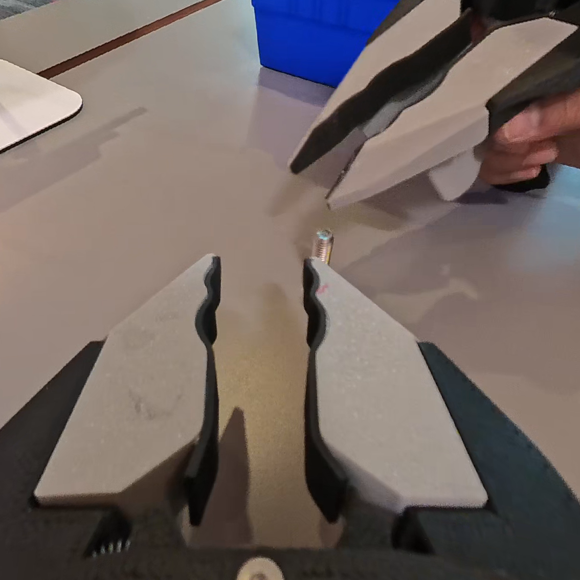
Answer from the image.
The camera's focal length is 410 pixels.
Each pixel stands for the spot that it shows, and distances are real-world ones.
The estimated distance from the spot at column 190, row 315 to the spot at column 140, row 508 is 1.9 in.
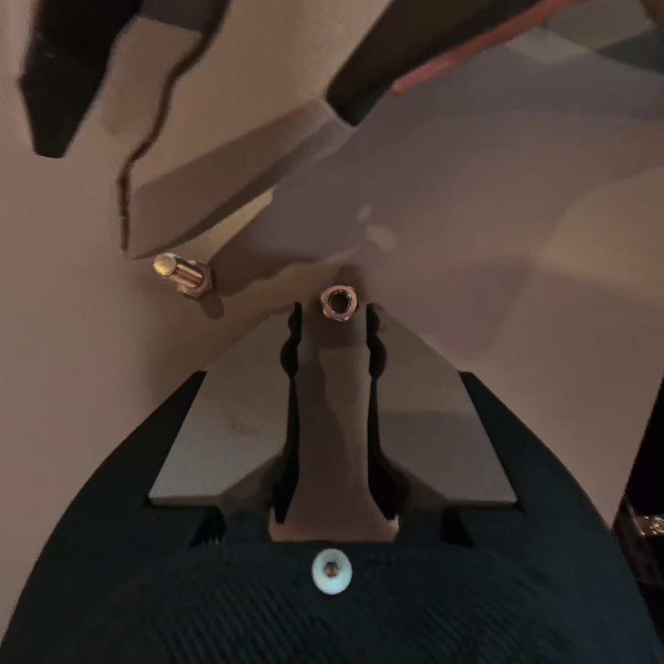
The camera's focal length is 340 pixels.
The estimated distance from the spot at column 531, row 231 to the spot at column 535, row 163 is 1.4 in.
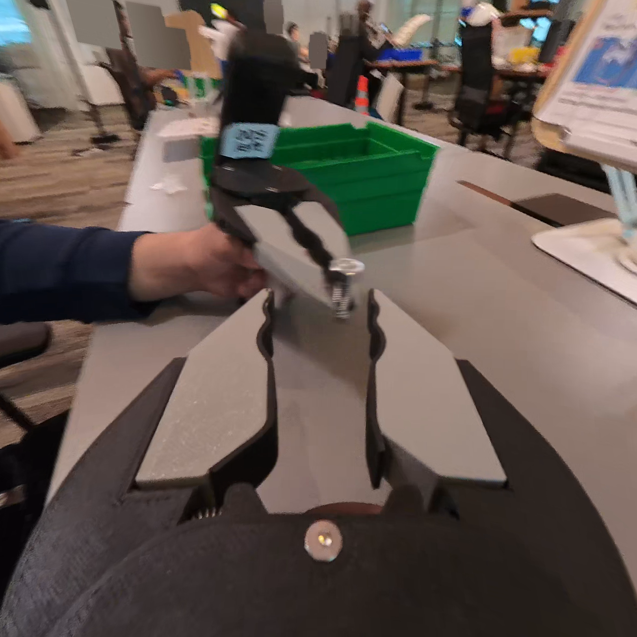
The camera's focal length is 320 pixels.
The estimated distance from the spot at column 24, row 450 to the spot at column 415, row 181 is 23.6 in.
